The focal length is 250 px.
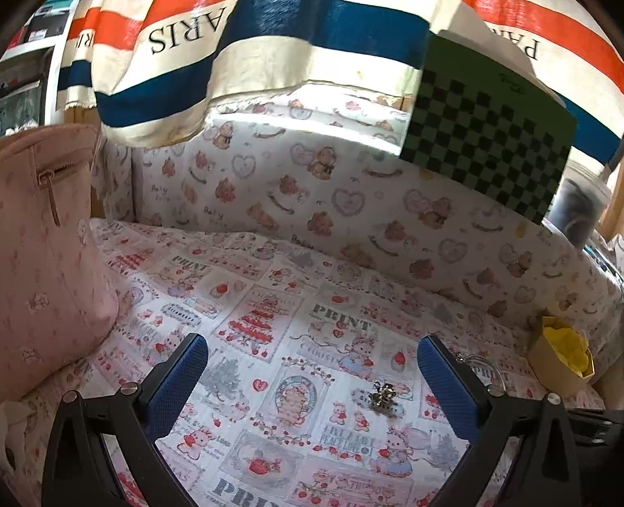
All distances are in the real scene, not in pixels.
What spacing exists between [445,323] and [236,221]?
29.1cm

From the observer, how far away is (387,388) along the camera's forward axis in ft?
0.532

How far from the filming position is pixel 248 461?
0.338ft

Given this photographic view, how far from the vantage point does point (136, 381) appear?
0.123m

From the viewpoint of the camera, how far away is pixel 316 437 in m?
0.123

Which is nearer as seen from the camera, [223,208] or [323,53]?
[323,53]

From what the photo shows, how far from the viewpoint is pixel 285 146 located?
0.844 ft

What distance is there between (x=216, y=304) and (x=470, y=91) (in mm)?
296

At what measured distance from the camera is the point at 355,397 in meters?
0.152

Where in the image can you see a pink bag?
(40, 257)

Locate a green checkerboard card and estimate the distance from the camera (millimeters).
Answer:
(490,127), 158 millimeters

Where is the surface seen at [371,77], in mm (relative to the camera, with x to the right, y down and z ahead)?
(60, -178, 199)

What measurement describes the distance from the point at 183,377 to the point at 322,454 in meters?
0.099

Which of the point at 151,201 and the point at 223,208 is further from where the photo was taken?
the point at 151,201

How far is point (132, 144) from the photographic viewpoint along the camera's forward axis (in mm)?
257

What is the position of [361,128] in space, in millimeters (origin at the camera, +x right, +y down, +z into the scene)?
(71, -179, 318)

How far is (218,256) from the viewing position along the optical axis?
0.272m

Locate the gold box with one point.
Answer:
(555, 362)

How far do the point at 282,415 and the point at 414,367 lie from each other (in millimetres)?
118

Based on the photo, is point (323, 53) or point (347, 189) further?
point (347, 189)
